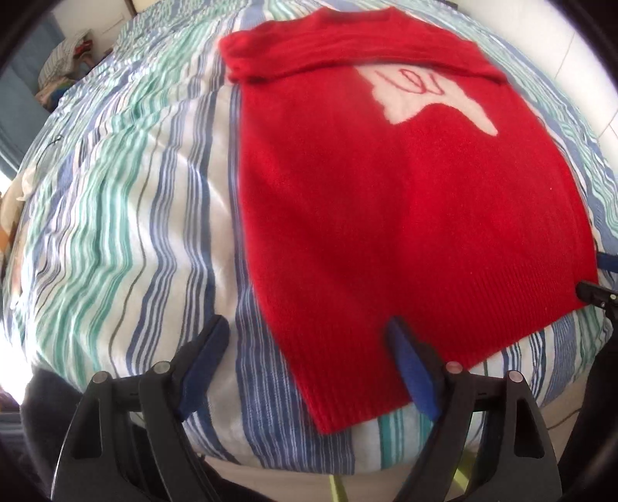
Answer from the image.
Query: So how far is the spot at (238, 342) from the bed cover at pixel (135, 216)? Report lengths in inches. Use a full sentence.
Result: Measured point to point, the spot at (238, 342) and the bed cover at pixel (135, 216) are 5.2 in apart.
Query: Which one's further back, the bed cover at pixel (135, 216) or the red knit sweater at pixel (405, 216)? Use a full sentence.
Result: Of the pair the bed cover at pixel (135, 216) and the red knit sweater at pixel (405, 216), the one farther out is the bed cover.
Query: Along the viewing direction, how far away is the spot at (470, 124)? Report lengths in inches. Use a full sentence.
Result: From the look of it, the spot at (470, 124) is 5.9 in from the camera.
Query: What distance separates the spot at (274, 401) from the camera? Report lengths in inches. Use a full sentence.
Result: From the viewpoint of this photo, the spot at (274, 401) is 3.8 in away.
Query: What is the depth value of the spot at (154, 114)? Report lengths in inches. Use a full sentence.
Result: In camera coordinates, the spot at (154, 114) has a depth of 7.9 in.
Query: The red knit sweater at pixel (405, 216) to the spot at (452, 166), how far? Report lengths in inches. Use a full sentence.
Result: A straight line from the red knit sweater at pixel (405, 216) to the spot at (452, 166) would be 2.4 in long.
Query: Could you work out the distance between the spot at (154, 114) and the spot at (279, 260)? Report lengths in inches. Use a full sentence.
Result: Measured point to point, the spot at (154, 114) and the spot at (279, 260) are 9.8 in apart.
